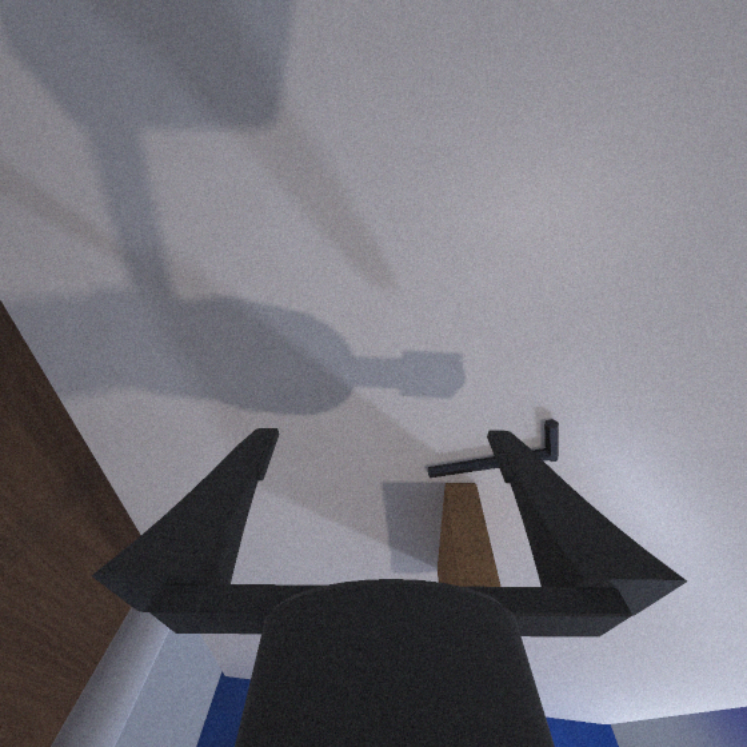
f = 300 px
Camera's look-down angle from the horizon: 53 degrees
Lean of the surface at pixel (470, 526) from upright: 0 degrees
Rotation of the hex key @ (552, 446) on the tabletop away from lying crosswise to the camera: 20 degrees
